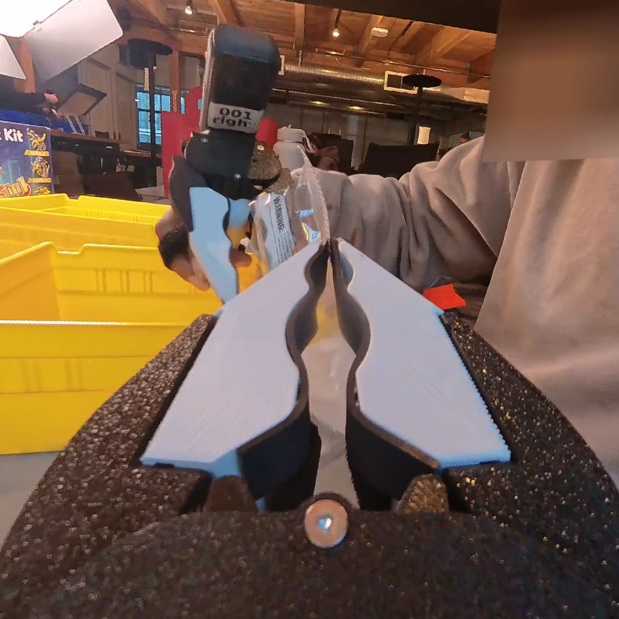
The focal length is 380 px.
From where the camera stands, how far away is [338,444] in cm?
30.7

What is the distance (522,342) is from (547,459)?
287mm

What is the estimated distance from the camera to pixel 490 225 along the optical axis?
1.267 feet

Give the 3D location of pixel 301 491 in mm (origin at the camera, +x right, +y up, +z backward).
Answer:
(-3, -118, -260)

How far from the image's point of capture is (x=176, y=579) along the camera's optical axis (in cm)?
5.1

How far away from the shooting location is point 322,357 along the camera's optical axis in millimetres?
186

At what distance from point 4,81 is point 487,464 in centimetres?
90.8

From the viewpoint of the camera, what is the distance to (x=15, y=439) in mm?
275

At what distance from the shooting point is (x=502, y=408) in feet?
0.236

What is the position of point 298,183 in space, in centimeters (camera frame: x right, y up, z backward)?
(-0.4, 5.9, -17.3)

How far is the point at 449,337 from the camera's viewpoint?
88 mm

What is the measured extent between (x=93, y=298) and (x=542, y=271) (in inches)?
17.68

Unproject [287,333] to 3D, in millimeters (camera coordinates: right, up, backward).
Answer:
(-5, -5, -92)

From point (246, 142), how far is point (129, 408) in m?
0.274

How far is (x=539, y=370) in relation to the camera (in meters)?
0.290

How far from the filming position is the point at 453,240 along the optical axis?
0.426 m
